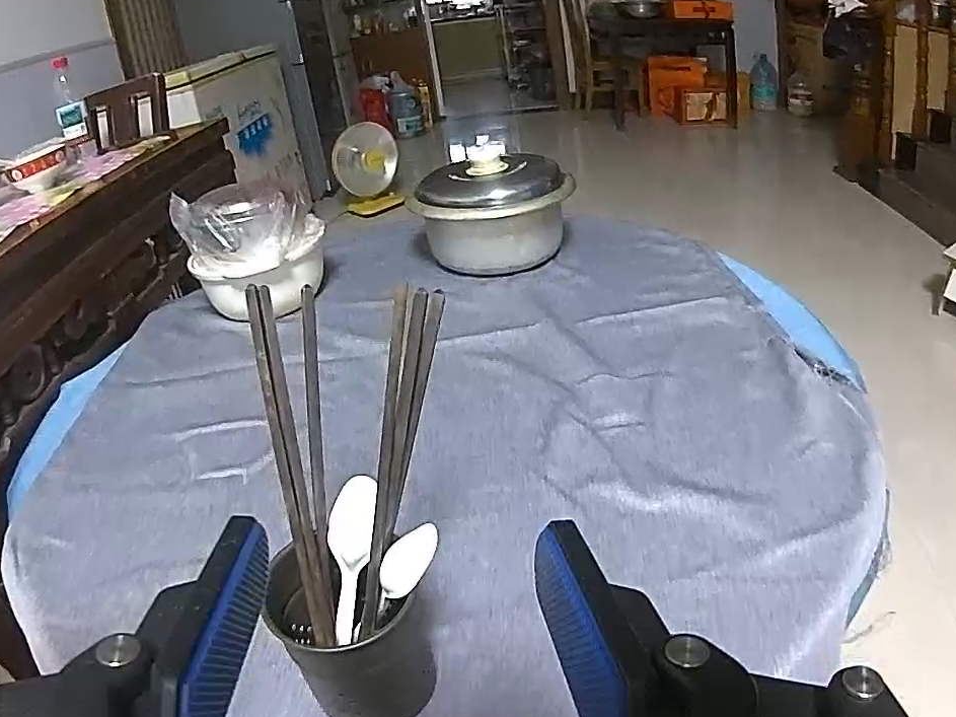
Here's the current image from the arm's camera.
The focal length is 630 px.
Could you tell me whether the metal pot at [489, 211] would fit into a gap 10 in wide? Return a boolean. True
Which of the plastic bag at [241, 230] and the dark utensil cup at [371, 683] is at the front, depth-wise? The dark utensil cup
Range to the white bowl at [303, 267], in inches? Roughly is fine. 30 in
